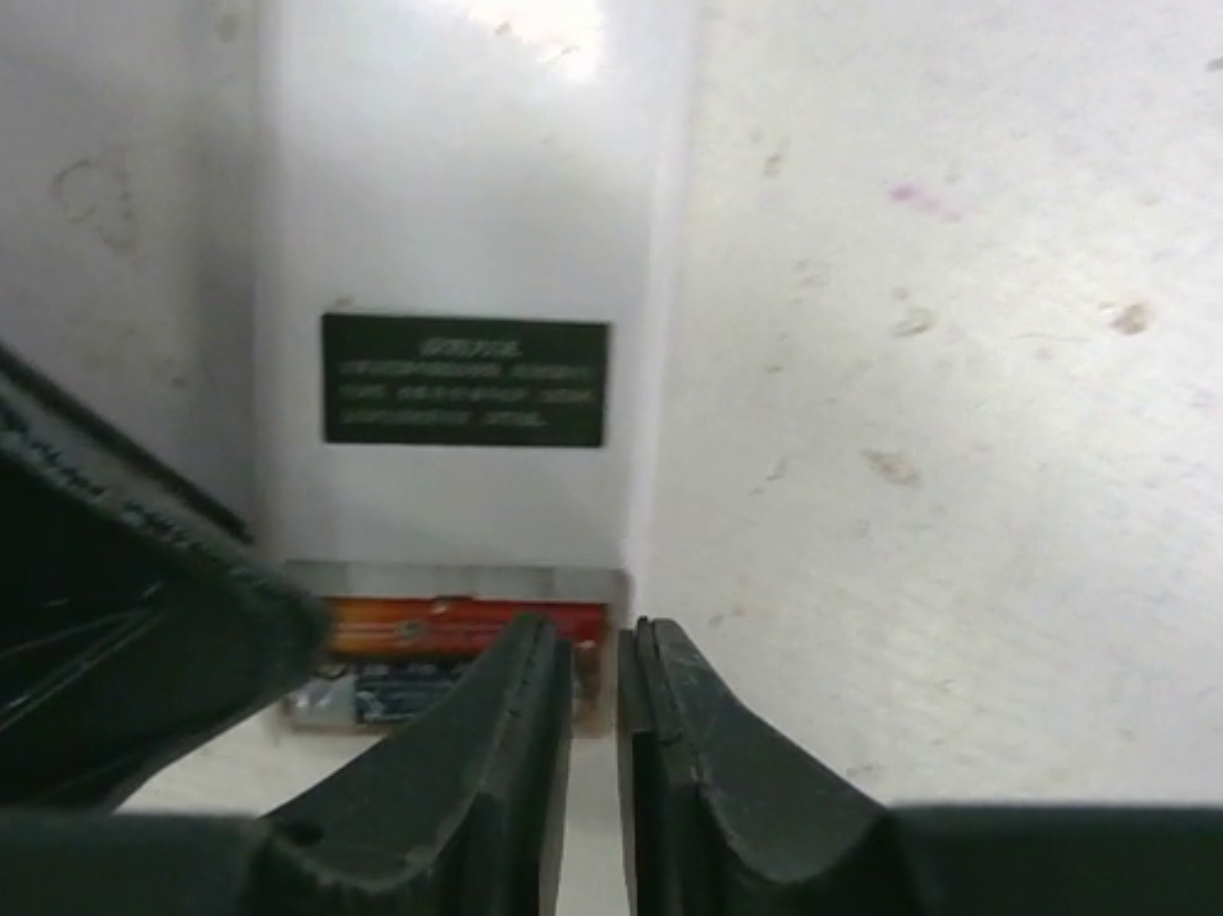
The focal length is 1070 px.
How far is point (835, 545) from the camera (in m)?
0.174
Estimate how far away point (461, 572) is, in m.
0.148
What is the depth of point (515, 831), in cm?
9.9
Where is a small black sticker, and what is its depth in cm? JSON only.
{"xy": [434, 380], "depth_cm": 13.8}
